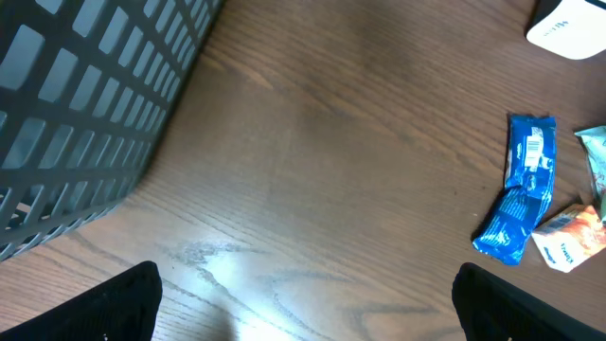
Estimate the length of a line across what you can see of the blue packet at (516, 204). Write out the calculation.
Physical span: about 18.7 cm
Endpoints: (500, 260), (543, 118)
Apparent span = sqrt((543 - 500)^2 + (260 - 118)^2) = 148 px
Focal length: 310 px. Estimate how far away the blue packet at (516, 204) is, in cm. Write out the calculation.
Distance from the camera = focal length * physical span / apparent span = 310 * 18.7 / 148 = 39.2 cm
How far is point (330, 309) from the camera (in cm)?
36.8
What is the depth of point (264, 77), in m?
0.365
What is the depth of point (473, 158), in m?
0.389
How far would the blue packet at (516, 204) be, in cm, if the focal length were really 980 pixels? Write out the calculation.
Distance from the camera = focal length * physical span / apparent span = 980 * 18.7 / 148 = 123.8 cm
